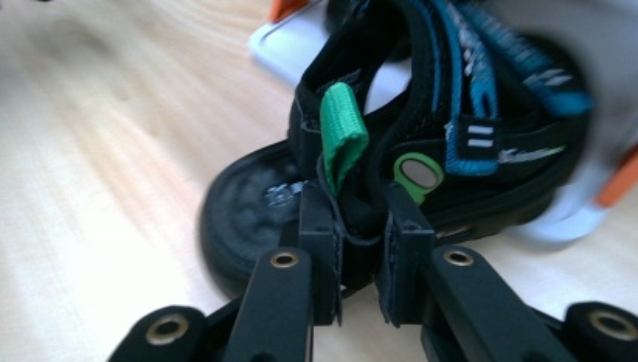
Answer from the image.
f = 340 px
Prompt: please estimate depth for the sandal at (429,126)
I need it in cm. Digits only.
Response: 9

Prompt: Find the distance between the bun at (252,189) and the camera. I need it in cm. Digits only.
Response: No bun visible.

